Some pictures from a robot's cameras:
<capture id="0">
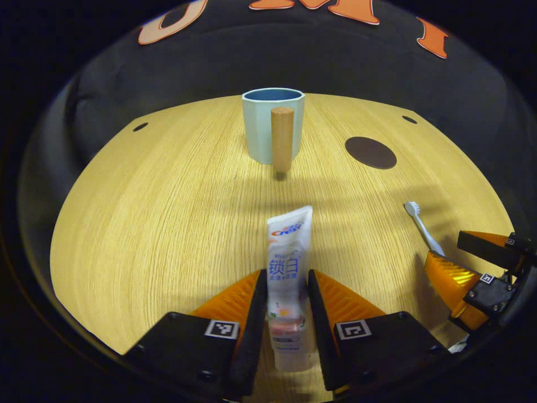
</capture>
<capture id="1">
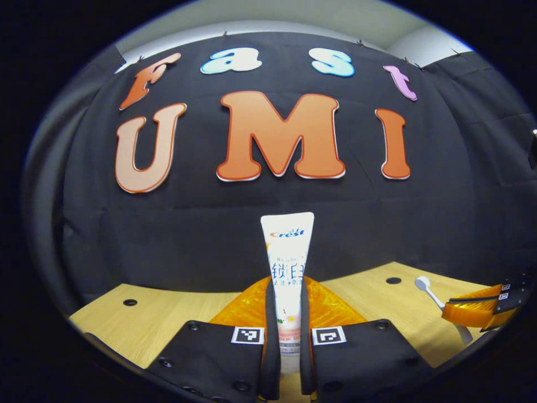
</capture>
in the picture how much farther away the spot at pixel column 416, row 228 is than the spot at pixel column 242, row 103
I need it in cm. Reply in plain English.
Behind the spot at pixel column 242, row 103, at a greater camera distance, sits the spot at pixel column 416, row 228, by 11.1 centimeters.
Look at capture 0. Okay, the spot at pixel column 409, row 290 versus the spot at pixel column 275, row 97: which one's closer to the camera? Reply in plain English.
In the comparison between the spot at pixel column 409, row 290 and the spot at pixel column 275, row 97, the closer to the camera is the spot at pixel column 409, row 290.
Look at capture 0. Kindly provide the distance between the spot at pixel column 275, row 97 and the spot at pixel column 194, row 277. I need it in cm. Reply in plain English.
From the spot at pixel column 275, row 97 to the spot at pixel column 194, row 277 it is 27.5 centimeters.
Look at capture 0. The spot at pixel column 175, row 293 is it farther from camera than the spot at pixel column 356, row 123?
No
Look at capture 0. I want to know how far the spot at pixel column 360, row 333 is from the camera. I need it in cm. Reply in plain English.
Measured from the camera, the spot at pixel column 360, row 333 is 4.9 centimeters away.
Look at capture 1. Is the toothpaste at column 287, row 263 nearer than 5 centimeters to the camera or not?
No
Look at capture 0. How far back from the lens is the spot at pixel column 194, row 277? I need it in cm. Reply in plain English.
The spot at pixel column 194, row 277 sits 15.0 centimeters from the camera.
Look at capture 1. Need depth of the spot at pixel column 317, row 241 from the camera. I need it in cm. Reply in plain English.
As far as I can tell, the spot at pixel column 317, row 241 is 53.8 centimeters from the camera.
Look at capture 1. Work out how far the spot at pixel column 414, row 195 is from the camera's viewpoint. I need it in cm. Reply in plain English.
The estimated depth of the spot at pixel column 414, row 195 from the camera is 58.1 centimeters.
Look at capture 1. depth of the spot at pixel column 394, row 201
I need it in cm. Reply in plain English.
From the lens, the spot at pixel column 394, row 201 is about 56.7 centimeters away.
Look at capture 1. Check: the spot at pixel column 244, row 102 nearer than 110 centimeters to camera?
Yes
